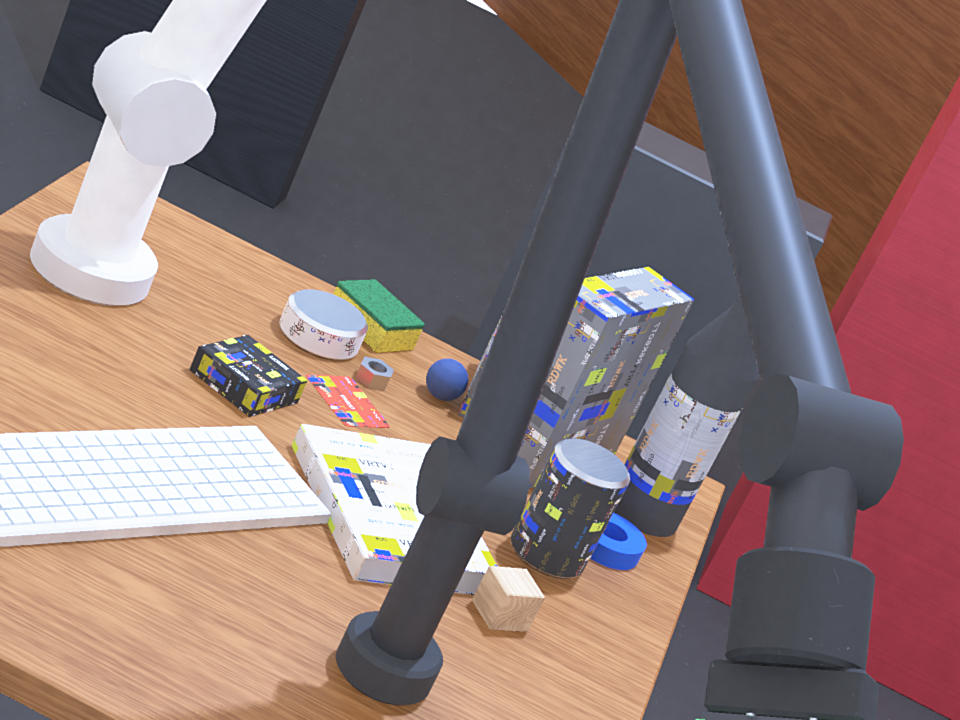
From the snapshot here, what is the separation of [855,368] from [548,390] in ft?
5.896

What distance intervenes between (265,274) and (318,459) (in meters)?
0.390

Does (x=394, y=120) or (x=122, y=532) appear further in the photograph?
(x=394, y=120)

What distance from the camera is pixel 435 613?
5.412ft

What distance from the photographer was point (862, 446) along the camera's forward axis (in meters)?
1.151

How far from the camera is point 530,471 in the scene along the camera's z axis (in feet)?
6.722

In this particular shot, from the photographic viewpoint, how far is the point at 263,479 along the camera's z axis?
1.851 m

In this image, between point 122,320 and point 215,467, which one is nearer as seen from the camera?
point 215,467

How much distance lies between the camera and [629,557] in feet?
6.550

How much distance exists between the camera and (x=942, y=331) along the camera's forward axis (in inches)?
144.11

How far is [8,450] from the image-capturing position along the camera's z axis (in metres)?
1.727

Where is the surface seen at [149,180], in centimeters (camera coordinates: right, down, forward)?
(-31.1, -16.9, 200.7)

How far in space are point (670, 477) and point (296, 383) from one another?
0.371m

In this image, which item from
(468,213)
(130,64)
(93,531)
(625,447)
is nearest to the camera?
(93,531)

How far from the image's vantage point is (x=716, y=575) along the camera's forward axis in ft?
12.876

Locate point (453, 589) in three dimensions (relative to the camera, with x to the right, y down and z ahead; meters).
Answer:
(-0.020, 0.177, 1.647)

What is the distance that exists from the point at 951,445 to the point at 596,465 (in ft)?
6.402
